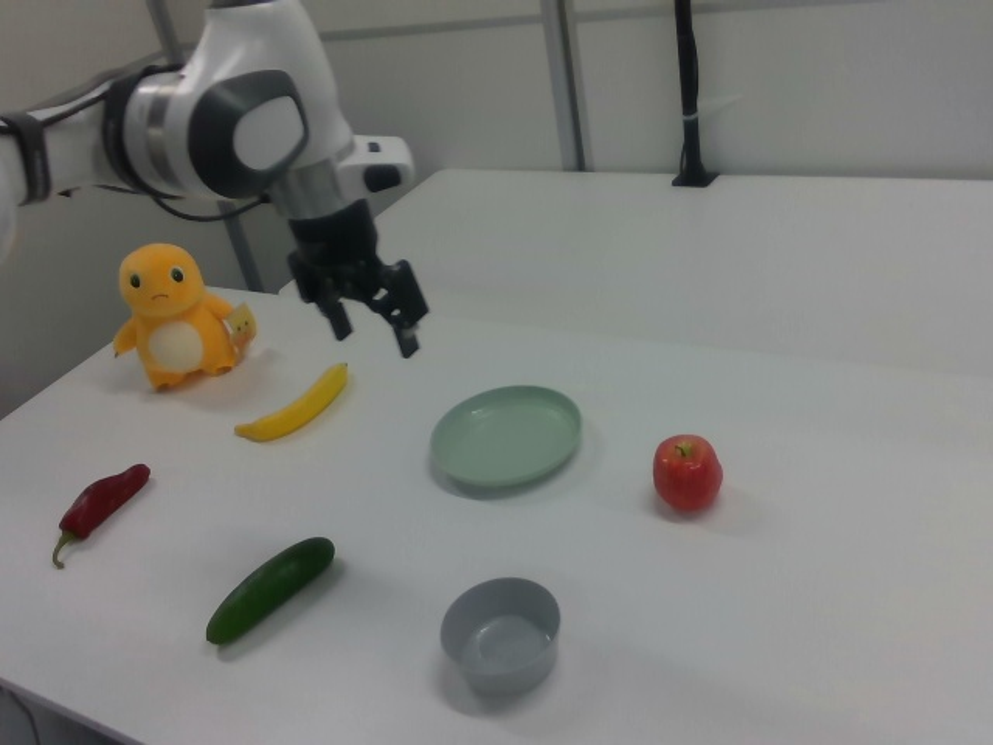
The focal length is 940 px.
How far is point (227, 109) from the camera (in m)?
0.695
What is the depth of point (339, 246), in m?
0.847
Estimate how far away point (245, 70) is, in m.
0.718
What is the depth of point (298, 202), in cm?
81.3
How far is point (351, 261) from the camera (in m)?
0.858
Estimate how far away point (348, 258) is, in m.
0.856
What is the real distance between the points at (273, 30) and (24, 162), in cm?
21.0
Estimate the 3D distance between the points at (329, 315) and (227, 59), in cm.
30.3
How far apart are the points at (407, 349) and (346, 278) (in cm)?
9.2
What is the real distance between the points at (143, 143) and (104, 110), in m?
0.053
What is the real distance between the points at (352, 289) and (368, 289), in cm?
1.4
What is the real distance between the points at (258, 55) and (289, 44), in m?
0.030
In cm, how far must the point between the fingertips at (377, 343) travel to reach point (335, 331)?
4.7
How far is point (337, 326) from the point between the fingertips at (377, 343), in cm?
4.8
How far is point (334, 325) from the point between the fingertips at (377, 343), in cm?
5.0
